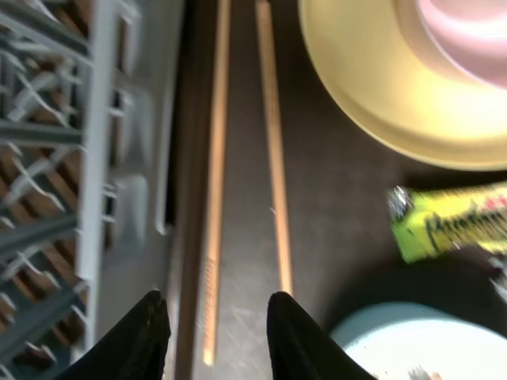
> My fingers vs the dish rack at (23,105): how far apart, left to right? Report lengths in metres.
0.118 m left
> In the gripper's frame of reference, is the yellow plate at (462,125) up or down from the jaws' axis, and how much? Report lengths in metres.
0.022 m up
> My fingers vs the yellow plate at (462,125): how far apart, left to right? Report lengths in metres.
0.139 m right
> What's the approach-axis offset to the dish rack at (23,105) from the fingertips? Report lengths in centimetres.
roughly 14.4 cm
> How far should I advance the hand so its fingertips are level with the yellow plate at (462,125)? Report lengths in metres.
roughly 0.116 m
